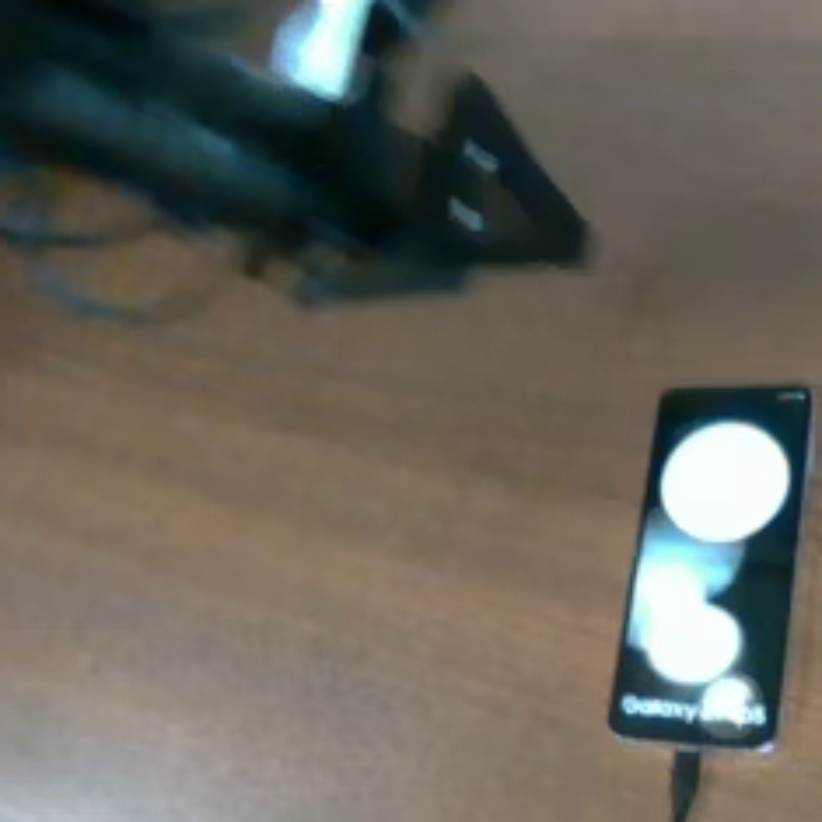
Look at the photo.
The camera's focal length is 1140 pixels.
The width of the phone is 6.8 cm.
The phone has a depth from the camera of 50.5 cm.
